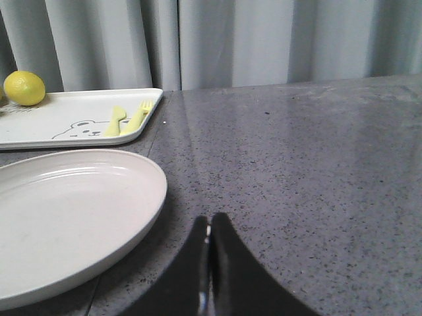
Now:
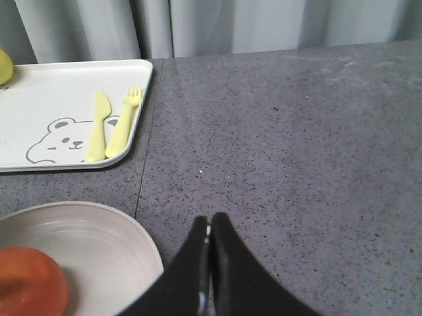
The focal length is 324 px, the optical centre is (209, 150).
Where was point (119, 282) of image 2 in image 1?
[126, 202]
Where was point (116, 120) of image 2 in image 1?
[129, 120]
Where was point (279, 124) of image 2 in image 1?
[269, 120]
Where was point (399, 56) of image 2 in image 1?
[374, 84]
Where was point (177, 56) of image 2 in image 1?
[184, 89]
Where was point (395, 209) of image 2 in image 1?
[368, 160]
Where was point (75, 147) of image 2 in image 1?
[94, 134]
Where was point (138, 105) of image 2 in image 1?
[148, 112]
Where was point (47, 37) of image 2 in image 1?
[76, 72]
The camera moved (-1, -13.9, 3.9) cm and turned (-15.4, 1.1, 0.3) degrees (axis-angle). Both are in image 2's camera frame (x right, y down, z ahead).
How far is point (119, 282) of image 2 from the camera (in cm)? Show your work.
Same point in image 1: (126, 202)
Lens distortion: small
With the camera's turn undone = (126, 202) rotated by (15.4, -1.1, -0.3) degrees = (120, 115)
Shift in y = 115 - 282 = -167 px
Pixels from centre = 115 - 150 = -35 px
Depth = (focal length * move down - pixels from centre * move ahead) / shift = (324 * (-13.9) - (-35) * 3.9) / (-167) = (-4503.6 - (-136.5)) / (-167) = -4367.1 / (-167) = 26.2 cm
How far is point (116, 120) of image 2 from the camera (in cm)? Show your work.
Same point in image 1: (129, 120)
Lens distortion: small
With the camera's turn undone = (129, 120) rotated by (15.4, -1.1, -0.3) degrees = (117, 28)
Shift in y = 28 - 120 = -92 px
Pixels from centre = 28 - 150 = -122 px
Depth = (focal length * move down - pixels from centre * move ahead) / shift = (324 * (-13.9) - (-122) * 3.9) / (-92) = (-4503.6 - (-475.8)) / (-92) = -4027.8 / (-92) = 43.8 cm
